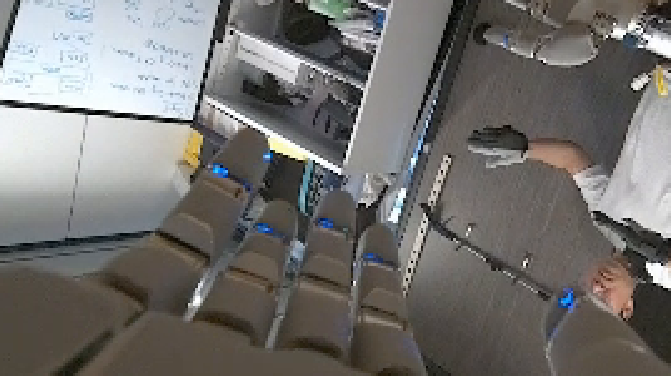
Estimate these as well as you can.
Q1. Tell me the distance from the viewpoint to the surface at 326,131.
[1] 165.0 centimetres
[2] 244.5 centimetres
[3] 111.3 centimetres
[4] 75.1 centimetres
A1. 2

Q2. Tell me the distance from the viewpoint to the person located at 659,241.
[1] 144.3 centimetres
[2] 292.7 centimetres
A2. 1

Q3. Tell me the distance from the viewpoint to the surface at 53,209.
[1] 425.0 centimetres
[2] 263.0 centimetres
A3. 2

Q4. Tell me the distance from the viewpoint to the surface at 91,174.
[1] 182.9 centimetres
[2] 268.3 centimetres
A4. 2

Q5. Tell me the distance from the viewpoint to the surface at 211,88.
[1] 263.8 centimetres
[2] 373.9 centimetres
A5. 1

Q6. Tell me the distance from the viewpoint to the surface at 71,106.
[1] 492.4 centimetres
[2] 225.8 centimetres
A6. 2

